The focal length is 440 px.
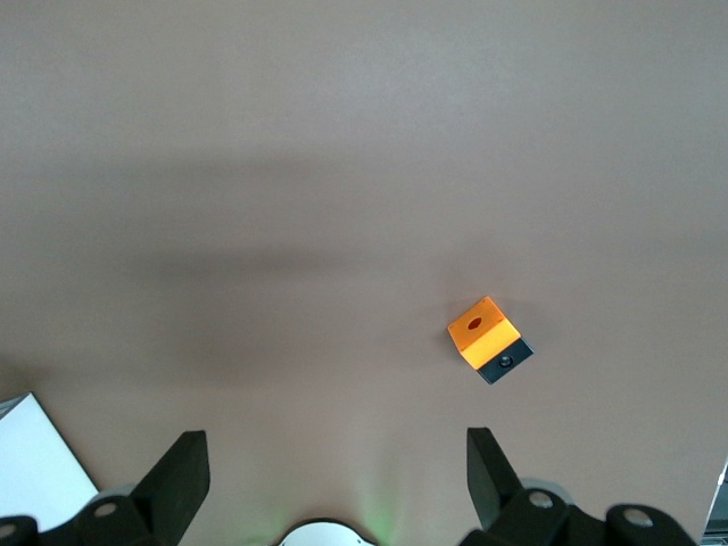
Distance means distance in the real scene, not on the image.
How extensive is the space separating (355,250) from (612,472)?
57.1 cm

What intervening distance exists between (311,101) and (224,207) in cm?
16.5

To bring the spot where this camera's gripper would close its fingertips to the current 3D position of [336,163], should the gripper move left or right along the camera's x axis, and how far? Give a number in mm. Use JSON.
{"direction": "left", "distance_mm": 26}

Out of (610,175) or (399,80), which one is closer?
(399,80)

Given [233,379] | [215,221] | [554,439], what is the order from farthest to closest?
1. [554,439]
2. [233,379]
3. [215,221]

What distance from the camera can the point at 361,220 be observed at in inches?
21.91

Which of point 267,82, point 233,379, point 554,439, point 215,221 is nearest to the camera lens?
point 267,82

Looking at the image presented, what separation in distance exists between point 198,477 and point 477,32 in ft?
1.698

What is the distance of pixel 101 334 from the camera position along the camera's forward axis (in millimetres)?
592

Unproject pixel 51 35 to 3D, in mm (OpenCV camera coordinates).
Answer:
(-340, -258, 472)

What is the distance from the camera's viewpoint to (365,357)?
623mm

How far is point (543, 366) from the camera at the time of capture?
0.643 m

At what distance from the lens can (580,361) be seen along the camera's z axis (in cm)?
64.3

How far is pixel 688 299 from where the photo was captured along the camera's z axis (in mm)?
618

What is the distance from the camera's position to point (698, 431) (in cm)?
69.8

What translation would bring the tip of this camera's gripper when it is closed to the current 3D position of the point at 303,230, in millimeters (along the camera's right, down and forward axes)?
(-69, -116, 394)

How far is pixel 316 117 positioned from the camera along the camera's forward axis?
1.682 ft

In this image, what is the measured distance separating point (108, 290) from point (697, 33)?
781 mm

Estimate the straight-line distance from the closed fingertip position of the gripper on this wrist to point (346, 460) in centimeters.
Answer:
56.8

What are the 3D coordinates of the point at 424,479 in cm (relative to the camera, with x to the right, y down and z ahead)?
(9.3, 32.9, 70.4)

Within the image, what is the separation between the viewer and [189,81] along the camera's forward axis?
49.3 centimetres

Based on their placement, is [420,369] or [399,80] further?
[420,369]

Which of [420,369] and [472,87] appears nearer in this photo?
[472,87]

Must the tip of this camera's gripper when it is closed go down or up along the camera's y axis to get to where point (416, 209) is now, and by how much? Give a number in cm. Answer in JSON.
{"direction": "up", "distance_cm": 14.2}

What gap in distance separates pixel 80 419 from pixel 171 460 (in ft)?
2.108

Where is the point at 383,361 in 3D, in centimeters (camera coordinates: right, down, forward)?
(2.4, 12.3, 62.7)

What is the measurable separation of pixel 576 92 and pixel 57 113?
1.976ft
